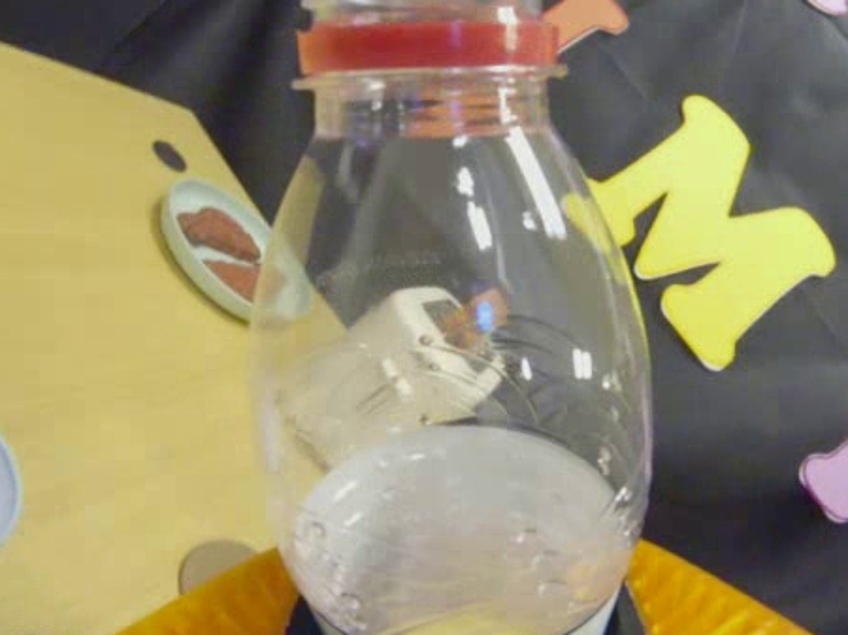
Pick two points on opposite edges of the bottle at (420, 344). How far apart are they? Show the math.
Actual span: about 5.8 cm
Edge pixels: (253, 350), (643, 337)
Span in pixels = sqrt((643 - 253)^2 + (350 - 337)^2) = 390 px
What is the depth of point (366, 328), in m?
0.078
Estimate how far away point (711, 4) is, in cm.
84.8
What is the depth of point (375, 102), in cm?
7.5
